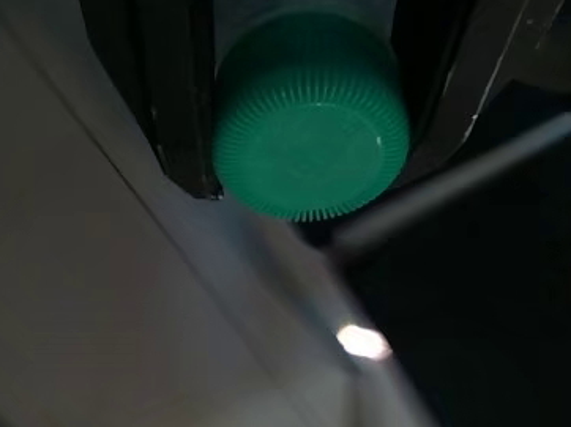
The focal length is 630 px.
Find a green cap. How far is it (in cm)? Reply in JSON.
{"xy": [311, 117], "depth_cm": 7.4}
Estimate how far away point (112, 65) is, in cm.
7.9
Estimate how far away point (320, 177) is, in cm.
8.2
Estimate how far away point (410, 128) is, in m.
0.082
